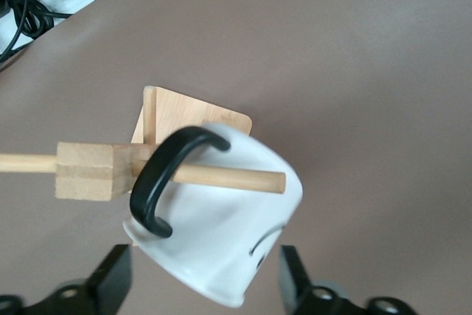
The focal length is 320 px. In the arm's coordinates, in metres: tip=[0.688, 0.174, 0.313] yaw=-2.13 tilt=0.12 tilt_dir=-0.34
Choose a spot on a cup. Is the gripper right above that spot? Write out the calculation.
Cup: at (223, 234)
Where the gripper would land: (208, 255)
Offset right in the picture ≈ 0.008 m
Offset up in the picture ≈ 0.011 m
Picture right, in the arm's axes = (cos(yaw), sin(yaw)) = (cos(-2.13), sin(-2.13)) = (-0.531, -0.848)
Picture up, in the arm's axes = (-sin(yaw), cos(yaw)) = (0.848, -0.531)
Move = offset right × picture right + offset up × picture up = 0.008 × (-0.531, -0.848) + 0.011 × (0.848, -0.531) = (0.005, -0.013) m
Target = tip + move = (0.688, 0.174) + (0.005, -0.013) = (0.693, 0.161) m
Length of the move = √(0.005² + (-0.013)²) = 0.014 m
Lined up (within 0.02 m)? 0.014 < 0.02, so yes
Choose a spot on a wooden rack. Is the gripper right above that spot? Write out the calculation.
Wooden rack: at (89, 167)
Where the gripper would land: (208, 255)
Offset right in the picture ≈ -0.045 m
Offset up in the picture ≈ 0.053 m
Picture right, in the arm's axes = (cos(yaw), sin(yaw)) = (cos(-2.13), sin(-2.13)) = (-0.531, -0.848)
Picture up, in the arm's axes = (-sin(yaw), cos(yaw)) = (0.848, -0.531)
Move = offset right × picture right + offset up × picture up = -0.045 × (-0.531, -0.848) + 0.053 × (0.848, -0.531) = (0.069, 0.010) m
Target = tip + move = (0.688, 0.174) + (0.069, 0.010) = (0.757, 0.184) m
Length of the move = √(0.069² + 0.010²) = 0.070 m
Lined up (within 0.02 m)? 0.070 ≥ 0.02, so no
